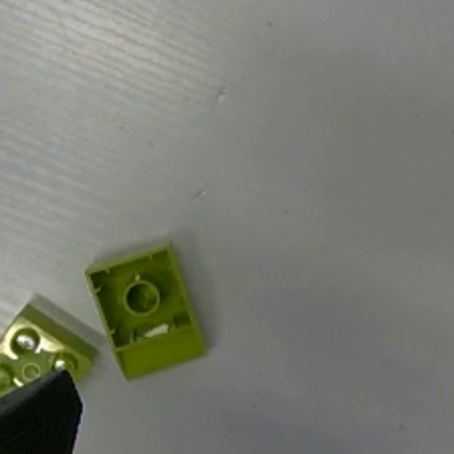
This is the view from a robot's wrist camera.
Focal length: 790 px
1. Not the length, the width: how wide is the small dark green lego at (142, 299) (centimetres)?
around 3.2 centimetres
